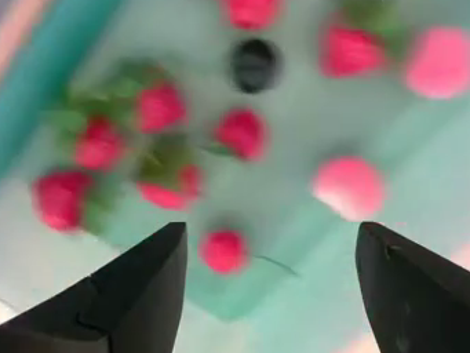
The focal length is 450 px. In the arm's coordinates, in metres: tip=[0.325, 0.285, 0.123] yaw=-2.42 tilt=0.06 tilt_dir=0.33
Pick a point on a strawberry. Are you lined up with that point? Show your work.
Strawberry: pixel (240, 133)
Going straight down, the gripper lands at: (267, 122)
Error right in the picture ≈ -0.013 m
Error up in the picture ≈ -0.003 m
Picture right, in the arm's axes = (cos(yaw), sin(yaw)) = (cos(-2.42), sin(-2.42)) = (-0.751, -0.661)
Picture up, in the arm's axes = (-sin(yaw), cos(yaw)) = (0.661, -0.751)
Move = error right × picture right + error up × picture up = -0.013 × (-0.751, -0.661) + (-0.003) × (0.661, -0.751) = (0.008, 0.011) m
Goal = tip + move = (0.325, 0.285) + (0.008, 0.011) = (0.333, 0.296) m
Distance to move = √(0.008² + 0.011²) = 0.014 m
Lined up (within 0.02 m)? 0.014 < 0.02, so yes
